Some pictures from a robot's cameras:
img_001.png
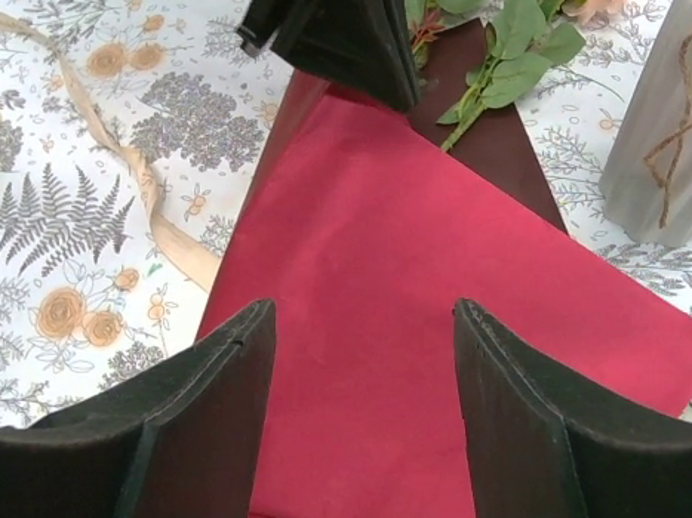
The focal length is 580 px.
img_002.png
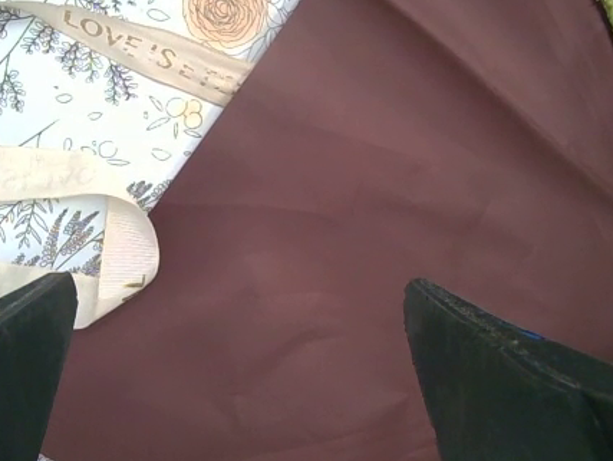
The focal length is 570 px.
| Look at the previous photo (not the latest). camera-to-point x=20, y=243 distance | 48.2 cm |
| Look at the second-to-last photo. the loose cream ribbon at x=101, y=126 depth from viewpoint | 50.4 cm |
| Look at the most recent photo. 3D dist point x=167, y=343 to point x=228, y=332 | 3.0 cm |
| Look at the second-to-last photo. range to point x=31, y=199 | 49.6 cm |
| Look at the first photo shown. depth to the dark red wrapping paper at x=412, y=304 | 35.4 cm |
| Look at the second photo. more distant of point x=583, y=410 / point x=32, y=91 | point x=32, y=91 |
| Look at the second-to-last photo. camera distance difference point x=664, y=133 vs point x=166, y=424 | 19.9 cm |
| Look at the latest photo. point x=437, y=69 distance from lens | 28.7 cm |
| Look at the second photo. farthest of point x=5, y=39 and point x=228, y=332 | point x=228, y=332 |
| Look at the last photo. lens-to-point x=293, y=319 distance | 28.1 cm |
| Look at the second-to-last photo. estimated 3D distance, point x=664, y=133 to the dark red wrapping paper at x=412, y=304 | 16.5 cm |
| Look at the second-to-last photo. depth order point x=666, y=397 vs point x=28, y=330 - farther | point x=28, y=330 |
